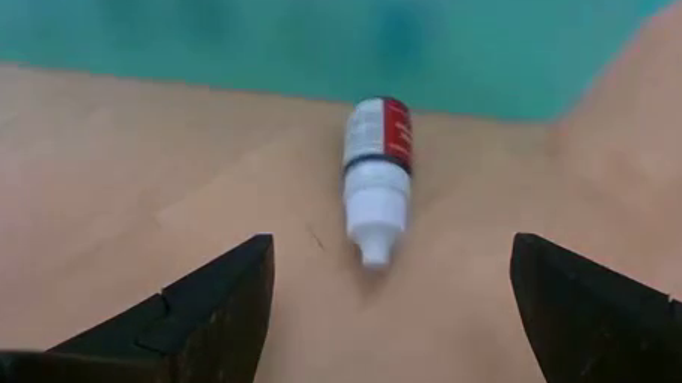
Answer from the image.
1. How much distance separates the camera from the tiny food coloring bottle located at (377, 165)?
roughly 0.122 m
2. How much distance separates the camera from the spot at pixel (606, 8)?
roughly 0.119 m
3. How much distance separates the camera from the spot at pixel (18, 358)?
roughly 0.035 m
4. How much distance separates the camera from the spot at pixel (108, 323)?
roughly 0.064 m
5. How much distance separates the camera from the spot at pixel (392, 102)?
roughly 0.134 m
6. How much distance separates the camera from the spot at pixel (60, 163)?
roughly 0.139 m
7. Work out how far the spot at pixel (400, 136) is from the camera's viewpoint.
roughly 0.127 m
